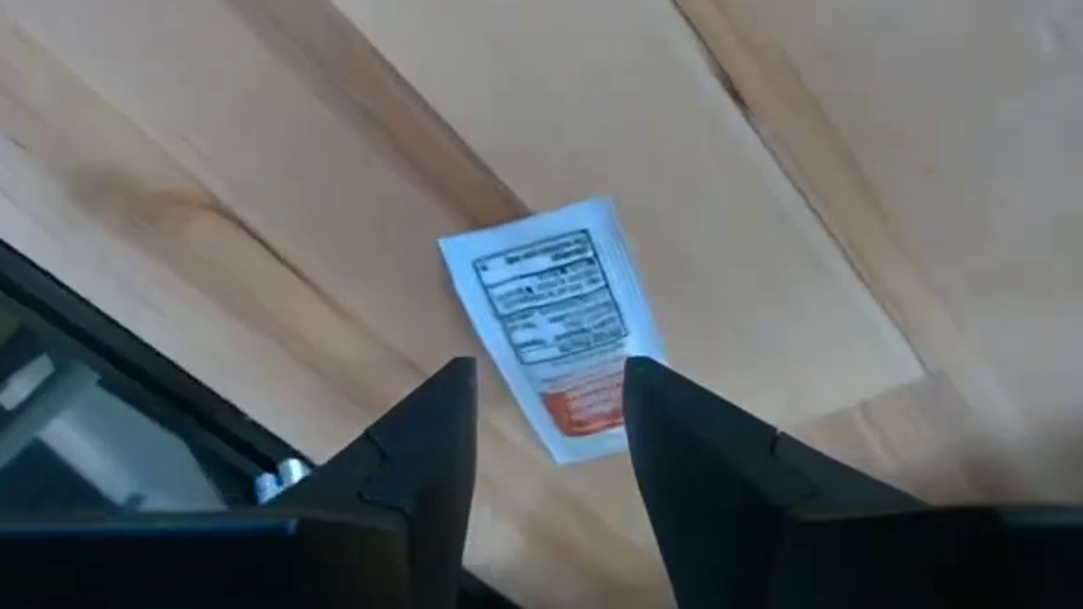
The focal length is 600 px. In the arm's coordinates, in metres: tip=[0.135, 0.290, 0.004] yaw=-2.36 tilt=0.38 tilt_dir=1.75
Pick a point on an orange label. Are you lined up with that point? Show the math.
Orange label: pixel (584, 406)
Where the gripper would land: (584, 269)
Gap right in the picture ≈ 0.004 m
Gap up in the picture ≈ -0.047 m
Picture right, in the arm's axes = (cos(yaw), sin(yaw)) = (cos(-2.36), sin(-2.36)) = (-0.710, -0.704)
Picture up, in the arm's axes = (-sin(yaw), cos(yaw)) = (0.704, -0.710)
Move = gap right × picture right + gap up × picture up = 0.004 × (-0.710, -0.704) + (-0.047) × (0.704, -0.710) = (-0.036, 0.031) m
New position = tip + move = (0.135, 0.290) + (-0.036, 0.031) = (0.099, 0.321) m
Length of the move = √((-0.036)² + 0.031²) = 0.048 m
Lined up (within 0.02 m)? 0.048 ≥ 0.02, so no
